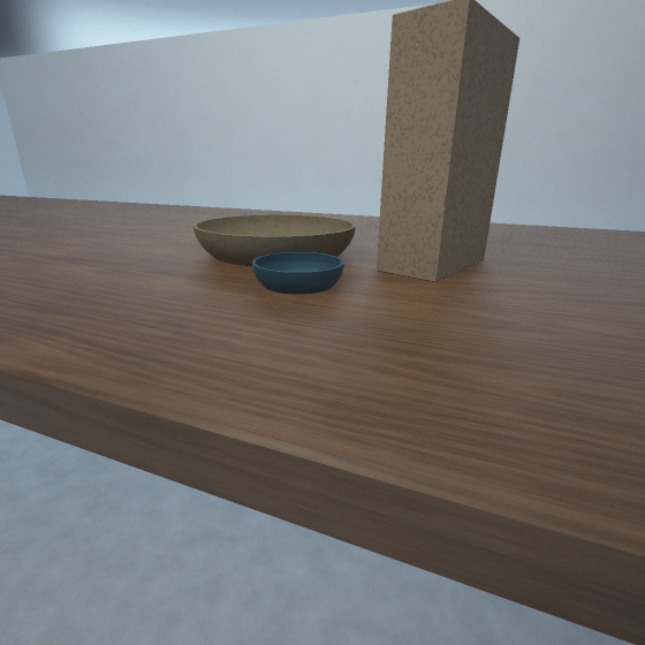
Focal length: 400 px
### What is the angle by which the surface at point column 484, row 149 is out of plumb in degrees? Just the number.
0

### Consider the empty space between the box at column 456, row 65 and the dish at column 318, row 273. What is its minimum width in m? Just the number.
0.04

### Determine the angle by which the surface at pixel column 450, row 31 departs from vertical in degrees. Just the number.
0

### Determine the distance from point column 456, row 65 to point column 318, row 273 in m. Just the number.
0.14

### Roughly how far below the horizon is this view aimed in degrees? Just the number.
21

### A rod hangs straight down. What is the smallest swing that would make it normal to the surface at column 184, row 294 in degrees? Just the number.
0

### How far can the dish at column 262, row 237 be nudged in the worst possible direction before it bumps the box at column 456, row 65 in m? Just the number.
0.03

